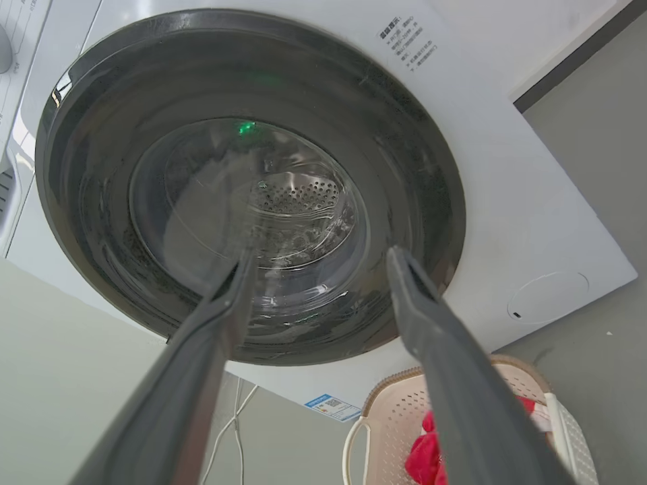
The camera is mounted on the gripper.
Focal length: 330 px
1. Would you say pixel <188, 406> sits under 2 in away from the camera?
No.
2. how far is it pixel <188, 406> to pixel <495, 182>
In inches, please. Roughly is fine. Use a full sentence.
The distance of pixel <188, 406> from pixel <495, 182> is about 16 in.
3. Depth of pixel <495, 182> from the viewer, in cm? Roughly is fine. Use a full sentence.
The distance from the camera to pixel <495, 182> is 39 cm.
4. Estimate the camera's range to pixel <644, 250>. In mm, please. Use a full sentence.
In this image, the depth of pixel <644, 250> is roughly 518 mm.
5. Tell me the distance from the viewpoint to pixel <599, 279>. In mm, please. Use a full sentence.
Looking through the camera, pixel <599, 279> is about 489 mm away.
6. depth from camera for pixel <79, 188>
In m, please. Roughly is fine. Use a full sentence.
Pixel <79, 188> sits 0.38 m from the camera.
